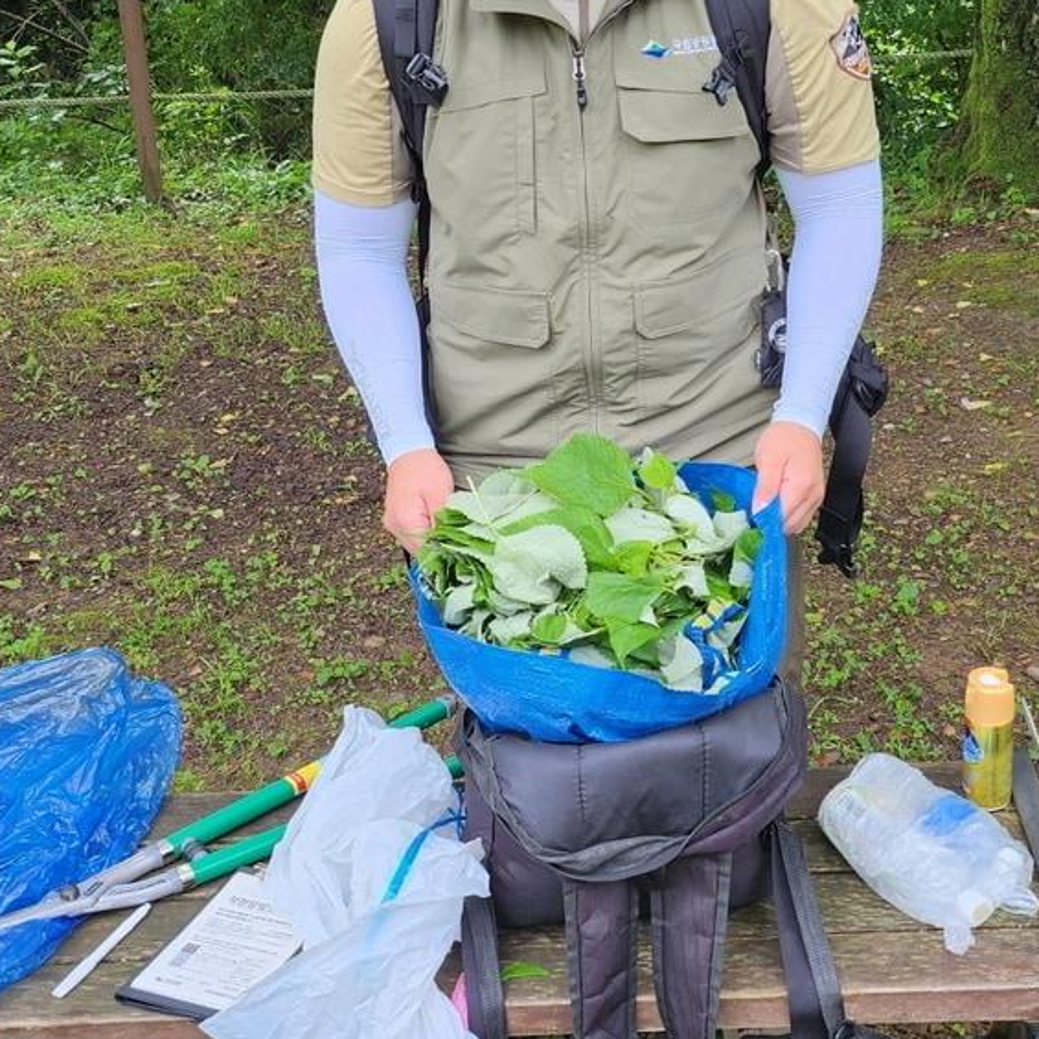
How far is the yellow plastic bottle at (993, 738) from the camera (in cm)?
251.2
